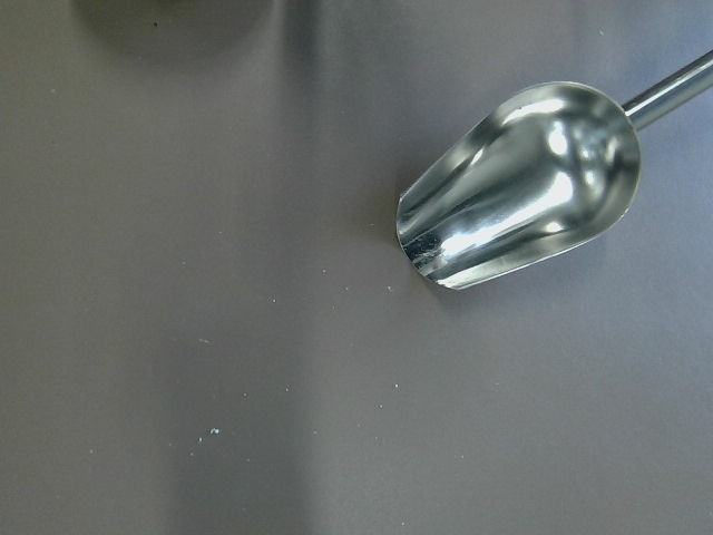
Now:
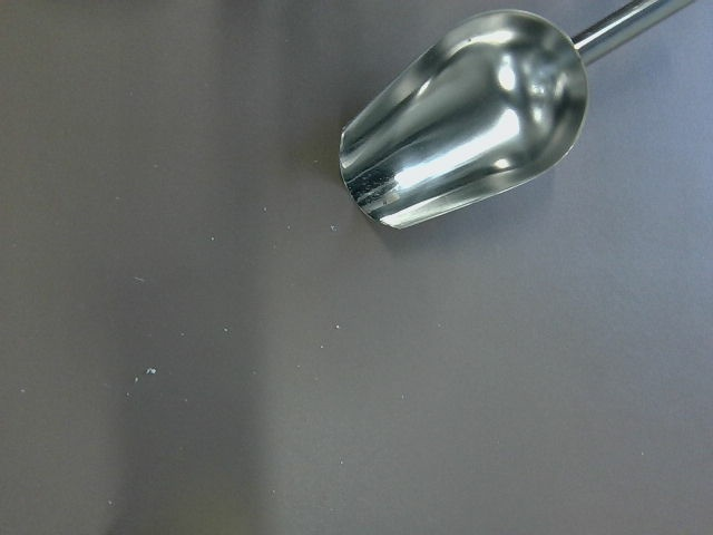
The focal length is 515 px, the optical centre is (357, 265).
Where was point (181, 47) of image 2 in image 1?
[244, 121]
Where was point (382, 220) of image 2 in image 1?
[439, 281]
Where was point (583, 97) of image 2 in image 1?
[636, 160]
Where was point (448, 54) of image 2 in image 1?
[500, 123]
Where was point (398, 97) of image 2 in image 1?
[452, 165]
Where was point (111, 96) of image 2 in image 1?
[180, 168]
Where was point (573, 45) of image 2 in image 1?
[624, 112]
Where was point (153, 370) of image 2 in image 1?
[216, 430]
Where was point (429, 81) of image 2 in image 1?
[482, 150]
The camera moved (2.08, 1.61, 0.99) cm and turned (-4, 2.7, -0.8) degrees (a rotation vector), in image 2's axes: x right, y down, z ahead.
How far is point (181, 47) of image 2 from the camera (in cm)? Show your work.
Same point in image 1: (244, 121)
Lens distortion: small
With the camera's turn undone = (244, 121) rotated by (4, -2.7, 0.8) degrees = (218, 78)
Disparity in x = 218 - 181 = 37 px
Pixels from centre = 218 - 357 = -139 px
Depth = (focal length * move right - pixels from centre * move ahead) / disparity = (515 * 2.08 - (-139) * 0.99) / 37 = (1071.2 - (-137.61)) / 37 = 1208.81 / 37 = 32.7 cm
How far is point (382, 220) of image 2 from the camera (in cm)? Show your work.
Same point in image 1: (439, 281)
Lens distortion: small
With the camera's turn undone = (439, 281) rotated by (4, -2.7, 0.8) degrees = (414, 246)
Disparity in x = 414 - 382 = 32 px
Pixels from centre = 414 - 357 = 57 px
Depth = (focal length * move right - pixels from centre * move ahead) / disparity = (515 * 2.08 - 57 * 0.99) / 32 = (1071.2 - 56.43) / 32 = 1014.77 / 32 = 31.7 cm
